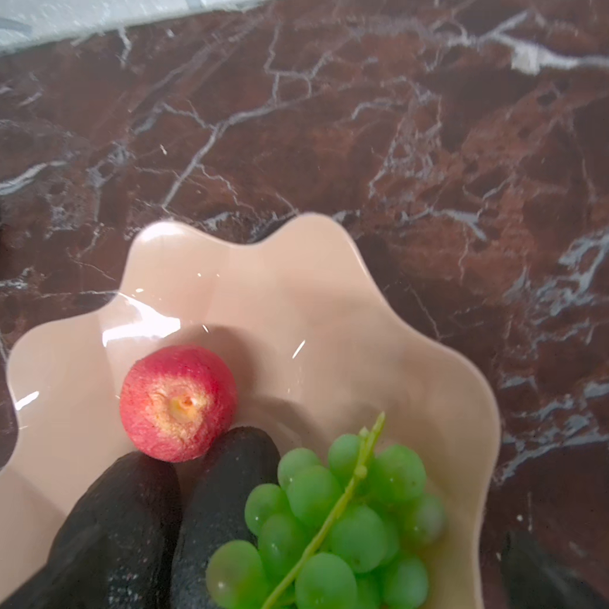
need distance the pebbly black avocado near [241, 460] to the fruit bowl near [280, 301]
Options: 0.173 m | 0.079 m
0.079 m
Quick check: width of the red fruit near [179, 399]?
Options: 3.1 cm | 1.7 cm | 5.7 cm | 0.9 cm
5.7 cm
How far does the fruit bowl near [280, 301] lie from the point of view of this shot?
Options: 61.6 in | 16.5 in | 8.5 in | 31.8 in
8.5 in
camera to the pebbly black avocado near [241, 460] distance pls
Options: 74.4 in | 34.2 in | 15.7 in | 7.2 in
7.2 in
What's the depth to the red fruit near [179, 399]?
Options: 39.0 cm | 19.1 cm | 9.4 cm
19.1 cm
